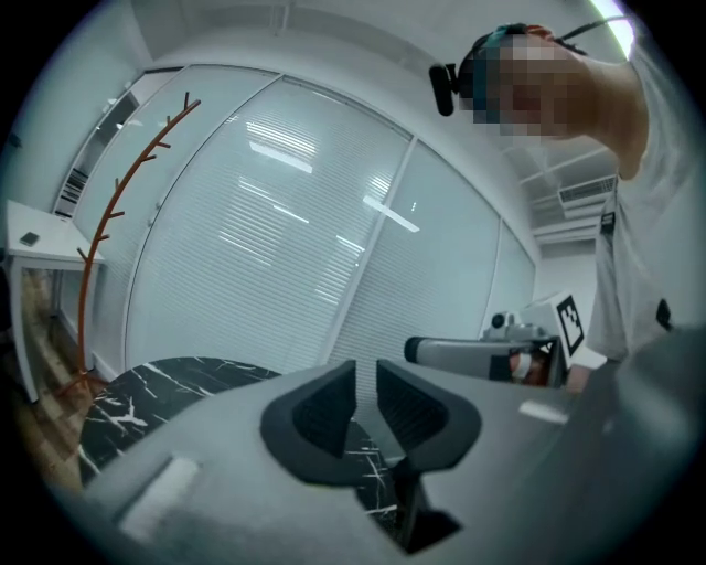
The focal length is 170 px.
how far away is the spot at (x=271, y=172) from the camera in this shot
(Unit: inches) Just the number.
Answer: 28.6
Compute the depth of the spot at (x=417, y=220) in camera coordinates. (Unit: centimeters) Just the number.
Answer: 100.1
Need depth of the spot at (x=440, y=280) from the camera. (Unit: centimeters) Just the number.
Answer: 105.2
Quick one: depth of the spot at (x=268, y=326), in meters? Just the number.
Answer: 0.727
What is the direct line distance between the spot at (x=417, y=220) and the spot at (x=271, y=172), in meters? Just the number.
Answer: 0.896
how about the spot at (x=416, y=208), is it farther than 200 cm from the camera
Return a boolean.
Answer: false
